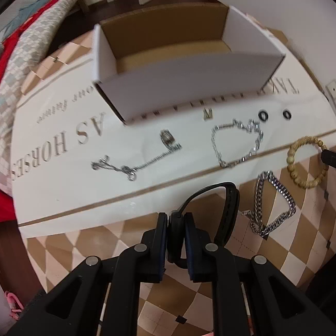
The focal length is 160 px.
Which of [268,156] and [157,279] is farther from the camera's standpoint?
[268,156]

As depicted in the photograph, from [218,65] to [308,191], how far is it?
0.596 ft

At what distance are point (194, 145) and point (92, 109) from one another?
133 mm

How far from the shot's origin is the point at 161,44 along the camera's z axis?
0.18m

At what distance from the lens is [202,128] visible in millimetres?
161

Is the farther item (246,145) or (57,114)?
(57,114)

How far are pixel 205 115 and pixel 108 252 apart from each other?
0.603 ft

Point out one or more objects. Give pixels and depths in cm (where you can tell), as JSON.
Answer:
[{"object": "pendant", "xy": [166, 137], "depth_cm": 16.2}, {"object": "black band", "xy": [227, 207]}, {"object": "thick silver chain", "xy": [271, 204]}, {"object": "thin silver bracelet", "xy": [235, 145]}, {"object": "open white cardboard box", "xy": [189, 85], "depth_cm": 13.6}]

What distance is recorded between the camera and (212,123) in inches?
6.37

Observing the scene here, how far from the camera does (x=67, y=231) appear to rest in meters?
0.15

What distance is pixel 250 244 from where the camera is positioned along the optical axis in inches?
5.44

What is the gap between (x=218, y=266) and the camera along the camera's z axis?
6.2 centimetres

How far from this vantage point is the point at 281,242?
135 millimetres

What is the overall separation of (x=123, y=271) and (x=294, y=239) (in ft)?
0.64

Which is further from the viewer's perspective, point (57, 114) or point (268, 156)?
point (57, 114)

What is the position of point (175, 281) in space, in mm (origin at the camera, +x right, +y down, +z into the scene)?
(7, 119, 136)

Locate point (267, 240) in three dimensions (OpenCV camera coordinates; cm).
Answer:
(11.0, 7.9, 13.7)

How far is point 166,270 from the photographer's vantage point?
139 mm
